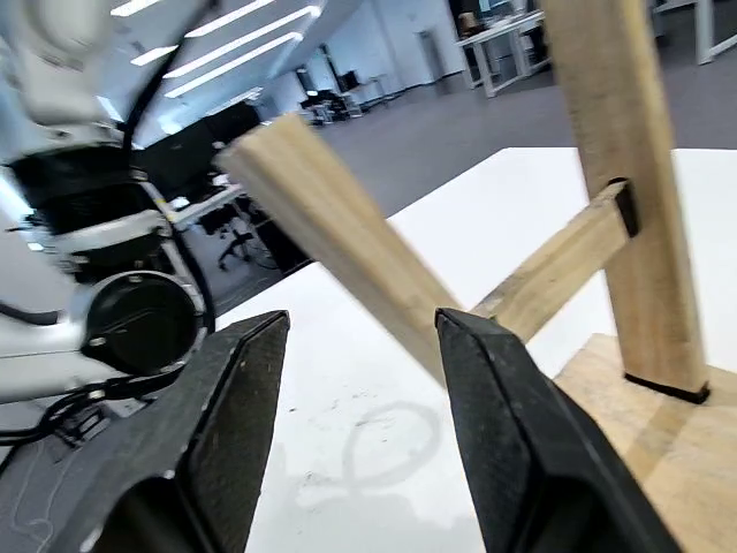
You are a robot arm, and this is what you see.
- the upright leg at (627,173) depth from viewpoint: 6.1 in
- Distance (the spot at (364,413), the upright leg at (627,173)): 10.3 in
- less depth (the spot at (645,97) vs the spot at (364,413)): the spot at (645,97)
